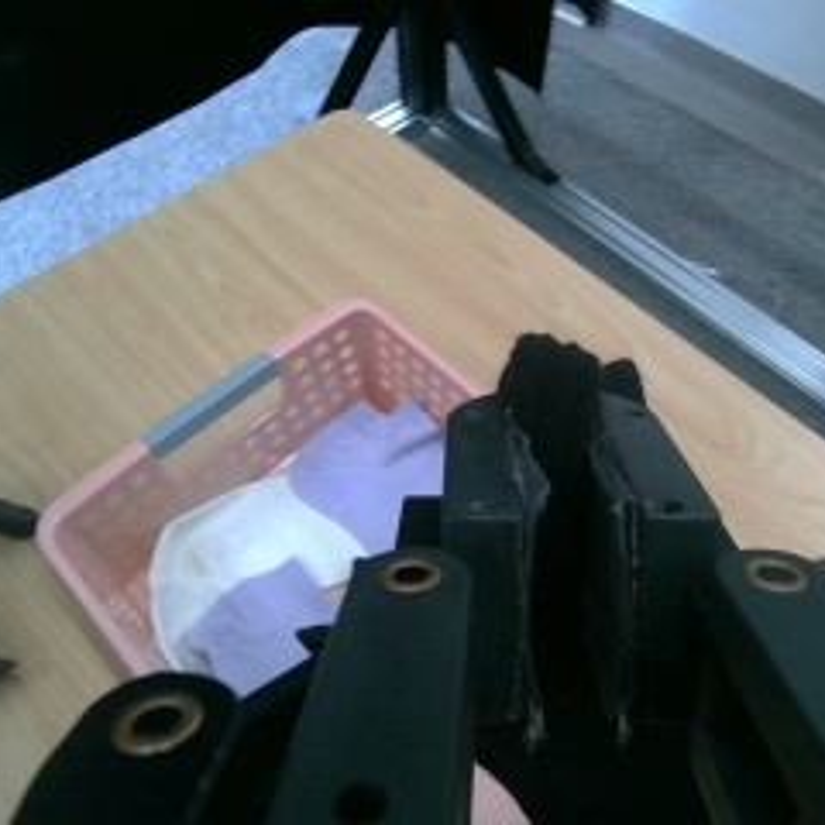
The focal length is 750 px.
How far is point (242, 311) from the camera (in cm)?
53.1
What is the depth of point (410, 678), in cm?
5.7
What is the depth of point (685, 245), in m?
1.409
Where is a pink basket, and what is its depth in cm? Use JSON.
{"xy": [352, 359], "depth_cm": 45.6}
